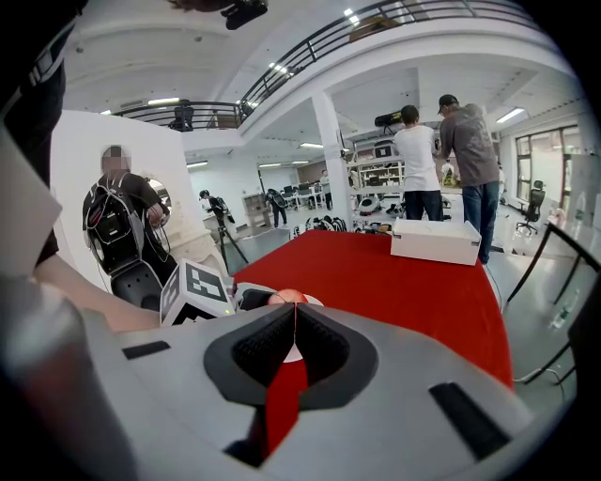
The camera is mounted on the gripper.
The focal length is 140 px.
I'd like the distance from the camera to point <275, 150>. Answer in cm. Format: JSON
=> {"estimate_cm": 450.2}
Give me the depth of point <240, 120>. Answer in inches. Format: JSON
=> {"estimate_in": 124.9}
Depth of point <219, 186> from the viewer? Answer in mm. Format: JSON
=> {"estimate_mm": 4066}
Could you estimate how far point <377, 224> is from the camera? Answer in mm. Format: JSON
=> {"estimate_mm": 2685}
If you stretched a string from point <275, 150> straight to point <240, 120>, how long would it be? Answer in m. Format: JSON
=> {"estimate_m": 1.578}
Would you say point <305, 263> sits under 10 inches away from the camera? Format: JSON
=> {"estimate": false}
